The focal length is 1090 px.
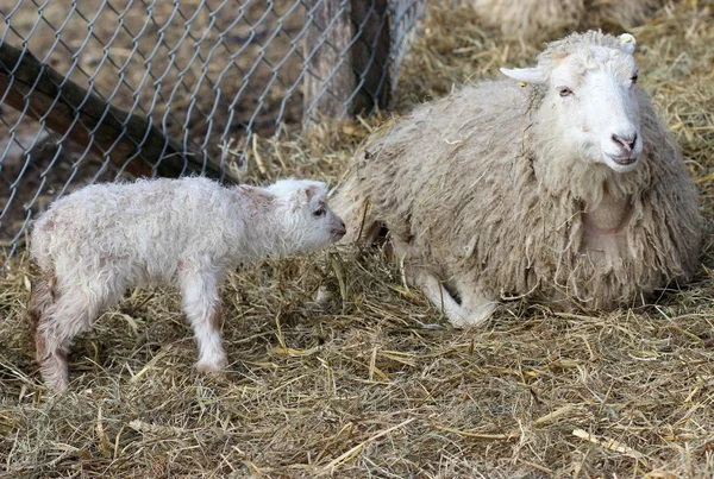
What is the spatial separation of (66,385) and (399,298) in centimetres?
140

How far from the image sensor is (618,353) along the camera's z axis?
393 centimetres

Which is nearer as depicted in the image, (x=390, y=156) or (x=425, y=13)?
(x=390, y=156)

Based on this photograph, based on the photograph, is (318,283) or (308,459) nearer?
(308,459)

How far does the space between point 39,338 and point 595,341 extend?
6.63 ft

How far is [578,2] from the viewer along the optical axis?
6828 mm

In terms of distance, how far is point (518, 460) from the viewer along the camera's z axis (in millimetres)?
3307

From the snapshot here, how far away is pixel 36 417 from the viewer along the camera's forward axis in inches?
146

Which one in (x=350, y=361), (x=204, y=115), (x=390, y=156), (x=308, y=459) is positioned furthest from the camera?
(x=204, y=115)

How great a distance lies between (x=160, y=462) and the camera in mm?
3463

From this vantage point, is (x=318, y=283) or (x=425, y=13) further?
(x=425, y=13)

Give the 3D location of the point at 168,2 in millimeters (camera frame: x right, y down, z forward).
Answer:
(-1417, -1779, 8219)

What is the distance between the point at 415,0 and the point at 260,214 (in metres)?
2.76

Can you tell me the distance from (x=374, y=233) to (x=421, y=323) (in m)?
0.73

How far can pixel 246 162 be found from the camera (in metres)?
5.73

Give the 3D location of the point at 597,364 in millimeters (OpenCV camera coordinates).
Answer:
(851, 441, 3863)

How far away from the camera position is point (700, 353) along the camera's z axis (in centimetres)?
382

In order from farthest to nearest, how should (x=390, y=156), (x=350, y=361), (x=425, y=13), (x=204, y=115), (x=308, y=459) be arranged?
(x=425, y=13) → (x=204, y=115) → (x=390, y=156) → (x=350, y=361) → (x=308, y=459)

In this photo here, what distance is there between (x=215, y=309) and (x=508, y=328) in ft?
3.73

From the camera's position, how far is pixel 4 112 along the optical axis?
648cm

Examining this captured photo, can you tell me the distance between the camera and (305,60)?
5.93 m

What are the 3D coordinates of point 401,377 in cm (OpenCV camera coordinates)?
(16, 49, 392)

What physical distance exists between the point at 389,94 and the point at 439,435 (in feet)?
10.0
